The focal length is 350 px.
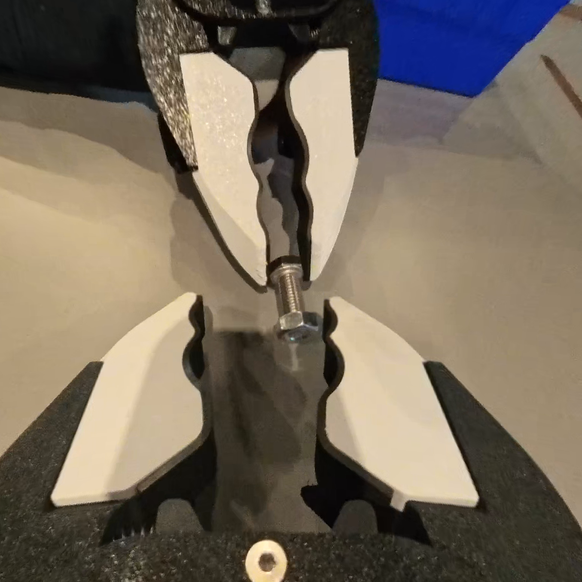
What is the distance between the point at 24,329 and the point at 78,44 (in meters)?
0.160

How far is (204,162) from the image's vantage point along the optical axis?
0.141 metres

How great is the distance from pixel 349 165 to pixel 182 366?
0.113 meters

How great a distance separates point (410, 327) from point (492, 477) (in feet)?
0.454

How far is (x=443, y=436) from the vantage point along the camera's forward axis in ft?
0.233

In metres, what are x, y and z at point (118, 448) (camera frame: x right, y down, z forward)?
(-0.034, 0.032, 0.063)

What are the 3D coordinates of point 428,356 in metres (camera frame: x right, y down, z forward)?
(0.074, 0.037, 0.191)

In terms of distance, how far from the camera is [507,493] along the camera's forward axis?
0.060 m

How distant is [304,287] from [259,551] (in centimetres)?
14.7

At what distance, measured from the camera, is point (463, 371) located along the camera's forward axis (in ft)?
0.634

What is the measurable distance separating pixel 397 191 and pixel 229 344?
169 mm

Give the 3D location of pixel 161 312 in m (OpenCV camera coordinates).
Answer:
(-0.042, 0.008, 0.109)

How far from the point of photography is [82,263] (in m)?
0.156

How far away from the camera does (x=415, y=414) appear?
7.6cm

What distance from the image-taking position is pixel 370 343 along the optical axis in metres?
0.099

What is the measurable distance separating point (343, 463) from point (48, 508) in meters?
0.053

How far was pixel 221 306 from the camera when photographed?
6.60 inches

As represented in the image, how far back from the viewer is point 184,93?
5.38 inches
